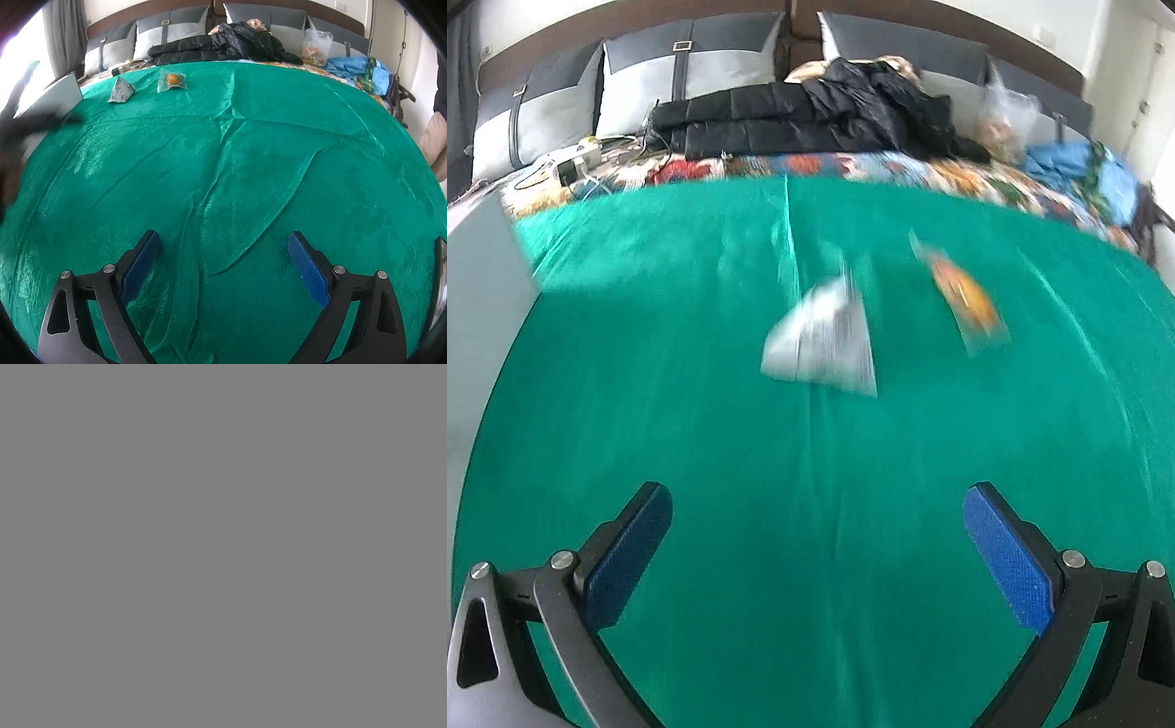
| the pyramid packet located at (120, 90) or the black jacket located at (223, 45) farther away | black jacket |
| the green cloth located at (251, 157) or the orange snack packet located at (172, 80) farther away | orange snack packet |
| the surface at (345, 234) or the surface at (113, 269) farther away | surface at (345, 234) |
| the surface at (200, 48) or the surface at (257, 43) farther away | surface at (200, 48) |
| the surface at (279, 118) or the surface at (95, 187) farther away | surface at (279, 118) |
